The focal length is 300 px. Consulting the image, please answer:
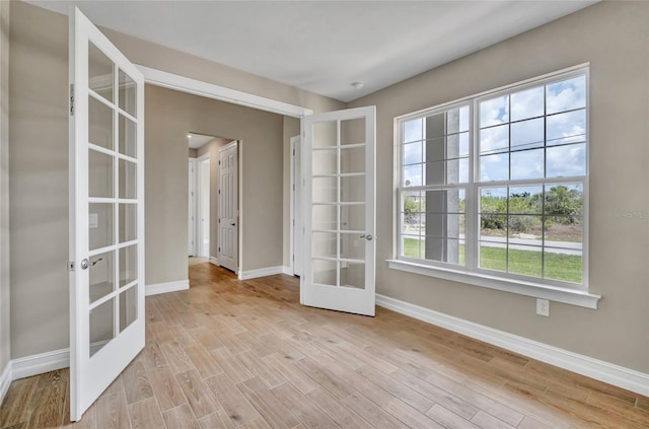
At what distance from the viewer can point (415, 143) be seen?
11.1 feet

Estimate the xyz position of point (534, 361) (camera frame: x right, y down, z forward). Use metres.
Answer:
(1.65, 1.15, 2.32)

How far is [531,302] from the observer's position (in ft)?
7.83

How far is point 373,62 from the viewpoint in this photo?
3.00 m

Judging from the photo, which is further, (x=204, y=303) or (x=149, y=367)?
(x=204, y=303)

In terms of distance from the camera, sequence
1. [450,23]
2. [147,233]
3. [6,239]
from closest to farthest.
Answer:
[6,239]
[450,23]
[147,233]

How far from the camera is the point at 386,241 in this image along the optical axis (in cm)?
359

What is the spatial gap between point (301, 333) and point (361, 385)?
94 centimetres

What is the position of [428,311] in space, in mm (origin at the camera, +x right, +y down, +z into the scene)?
(1085, 1016, 3096)

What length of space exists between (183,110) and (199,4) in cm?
244

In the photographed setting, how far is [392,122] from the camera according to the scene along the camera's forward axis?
3508 millimetres

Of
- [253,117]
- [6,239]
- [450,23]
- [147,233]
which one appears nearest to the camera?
[6,239]

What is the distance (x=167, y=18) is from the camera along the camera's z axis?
2291 mm

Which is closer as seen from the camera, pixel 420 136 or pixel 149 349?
pixel 149 349

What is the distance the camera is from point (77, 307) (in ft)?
5.38

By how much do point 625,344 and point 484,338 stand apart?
0.93 metres

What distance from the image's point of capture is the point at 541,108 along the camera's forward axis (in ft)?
7.95

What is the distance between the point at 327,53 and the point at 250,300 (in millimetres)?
2934

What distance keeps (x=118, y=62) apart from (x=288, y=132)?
324 cm

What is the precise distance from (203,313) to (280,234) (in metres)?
2.14

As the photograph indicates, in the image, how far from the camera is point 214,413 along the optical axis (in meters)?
1.72

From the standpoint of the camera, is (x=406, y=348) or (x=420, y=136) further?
(x=420, y=136)

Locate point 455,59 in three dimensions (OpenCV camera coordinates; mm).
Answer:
(1277, -1509, 2885)
